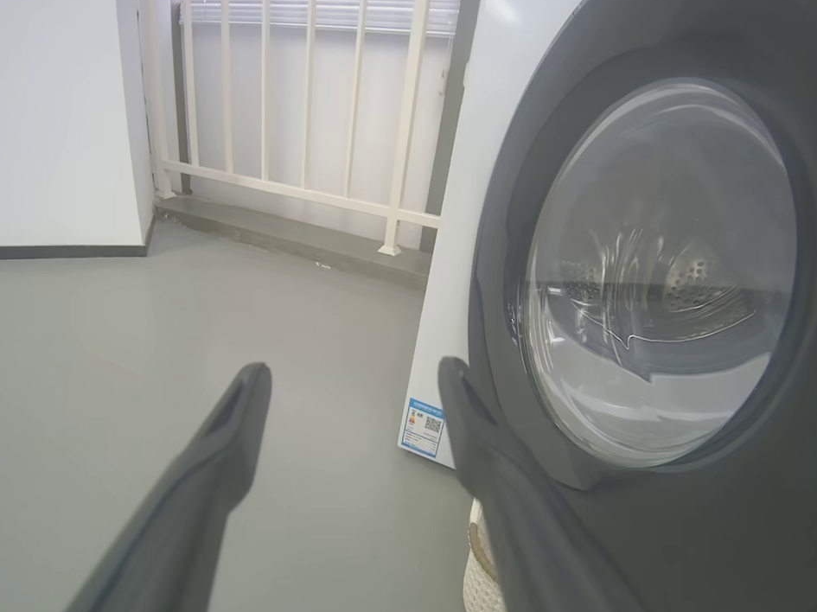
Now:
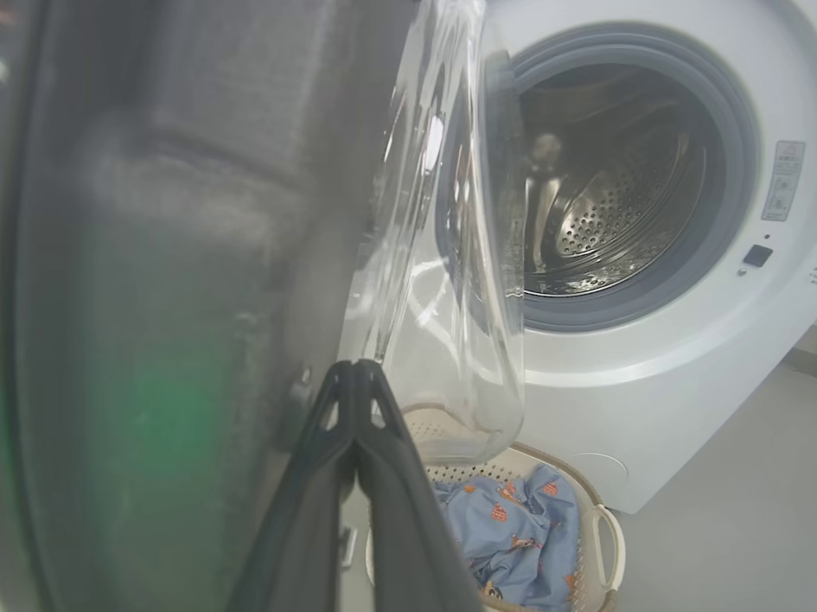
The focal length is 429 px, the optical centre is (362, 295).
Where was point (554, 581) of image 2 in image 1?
out of view
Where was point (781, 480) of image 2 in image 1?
out of view
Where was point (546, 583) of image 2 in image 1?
out of view
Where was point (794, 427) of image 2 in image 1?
out of view
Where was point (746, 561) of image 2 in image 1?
out of view
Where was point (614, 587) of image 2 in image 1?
out of view
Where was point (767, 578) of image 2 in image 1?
out of view
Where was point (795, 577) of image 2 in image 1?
out of view
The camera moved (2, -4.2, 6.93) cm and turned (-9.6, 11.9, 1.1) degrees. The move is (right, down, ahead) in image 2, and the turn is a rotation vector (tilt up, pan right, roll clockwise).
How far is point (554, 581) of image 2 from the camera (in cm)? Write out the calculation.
Match in image 1: out of view, so can't triangulate
Depth ≈ 49.1 cm
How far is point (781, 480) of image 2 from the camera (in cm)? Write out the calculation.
Match in image 1: out of view, so can't triangulate
Depth ≈ 80.2 cm
